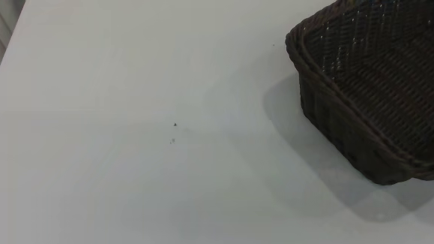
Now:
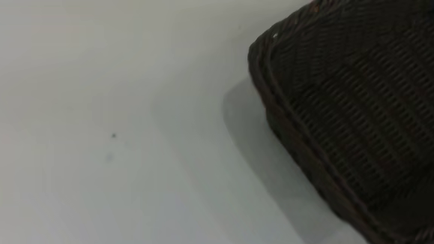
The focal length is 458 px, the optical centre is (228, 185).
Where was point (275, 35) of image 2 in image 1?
[305, 28]
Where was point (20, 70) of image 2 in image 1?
[100, 81]
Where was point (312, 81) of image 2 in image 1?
[337, 78]
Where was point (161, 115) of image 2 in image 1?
[213, 110]
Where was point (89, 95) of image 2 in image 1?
[154, 97]
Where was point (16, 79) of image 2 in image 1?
[96, 88]
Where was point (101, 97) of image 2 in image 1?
[164, 98]
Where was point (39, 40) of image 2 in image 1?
[114, 60]
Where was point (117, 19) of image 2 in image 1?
[175, 43]
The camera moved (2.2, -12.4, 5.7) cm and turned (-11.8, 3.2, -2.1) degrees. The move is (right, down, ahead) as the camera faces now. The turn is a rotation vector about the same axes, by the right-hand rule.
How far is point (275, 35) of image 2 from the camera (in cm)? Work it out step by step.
Same point in image 1: (305, 28)
Lens distortion: small
Without the rotation = (305, 28) rotated by (11.8, -3.2, 2.1) degrees = (293, -82)
Disparity in y = -82 - 35 = -117 px
Pixels from centre = -82 - 185 = -267 px
Depth = (focal length × move down - pixels from centre × move ahead) / disparity = (458 × (-12.4) - (-267) × 5.7) / (-117) = (-5679.2 - (-1521.9)) / (-117) = -4157.3 / (-117) = 35.5 cm
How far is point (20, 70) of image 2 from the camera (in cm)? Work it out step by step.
Same point in image 1: (100, 81)
Lens distortion: small
Without the rotation = (100, 81) rotated by (11.8, -3.2, 2.1) degrees = (67, -33)
Disparity in y = -33 - 70 = -103 px
Pixels from centre = -33 - 185 = -218 px
Depth = (focal length × move down - pixels from centre × move ahead) / disparity = (458 × (-12.4) - (-218) × 5.7) / (-103) = (-5679.2 - (-1242.6)) / (-103) = -4436.6 / (-103) = 43.1 cm
